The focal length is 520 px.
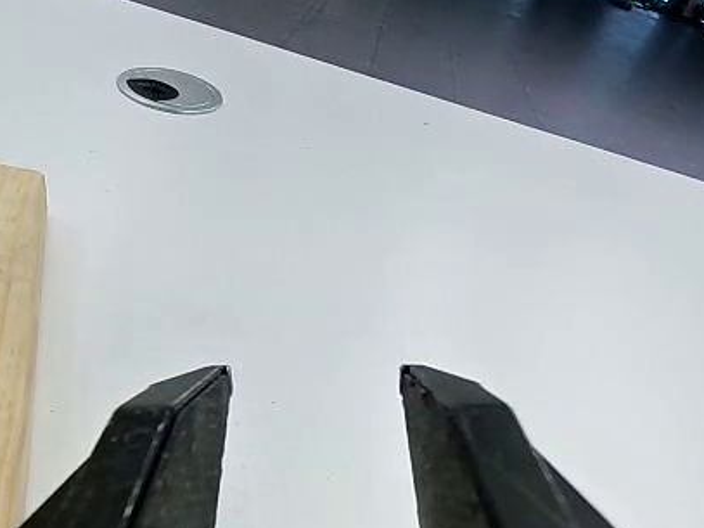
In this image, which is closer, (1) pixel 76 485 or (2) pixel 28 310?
(1) pixel 76 485

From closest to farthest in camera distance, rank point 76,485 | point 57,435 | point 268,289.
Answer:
point 76,485, point 57,435, point 268,289

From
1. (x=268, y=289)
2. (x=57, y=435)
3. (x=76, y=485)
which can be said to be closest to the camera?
(x=76, y=485)

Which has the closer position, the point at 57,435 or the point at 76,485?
the point at 76,485

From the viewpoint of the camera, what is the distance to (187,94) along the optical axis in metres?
0.359

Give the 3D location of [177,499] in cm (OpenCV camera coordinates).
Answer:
(-2.3, 3.1, 6.4)

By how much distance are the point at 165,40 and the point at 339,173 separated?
0.183m

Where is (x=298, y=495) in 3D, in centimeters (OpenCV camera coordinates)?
(-1.7, 7.4, 15.9)

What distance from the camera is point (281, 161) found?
32.7cm

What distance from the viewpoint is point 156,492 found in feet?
0.190

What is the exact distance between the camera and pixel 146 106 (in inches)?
13.07

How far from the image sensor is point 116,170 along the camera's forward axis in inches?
10.88

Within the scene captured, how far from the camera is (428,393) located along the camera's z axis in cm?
7.8

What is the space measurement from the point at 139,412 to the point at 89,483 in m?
0.012

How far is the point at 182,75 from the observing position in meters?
0.377

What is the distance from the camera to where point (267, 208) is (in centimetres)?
28.8

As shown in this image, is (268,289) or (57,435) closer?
(57,435)

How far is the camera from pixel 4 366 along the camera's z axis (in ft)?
0.471

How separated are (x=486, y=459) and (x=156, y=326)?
6.59 inches

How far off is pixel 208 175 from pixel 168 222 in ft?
0.164

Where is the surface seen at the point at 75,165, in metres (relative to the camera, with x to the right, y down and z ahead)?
(-0.140, -0.049, 0.269)

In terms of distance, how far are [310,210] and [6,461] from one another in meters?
0.202

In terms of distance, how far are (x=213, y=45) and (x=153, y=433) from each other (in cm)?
40.8
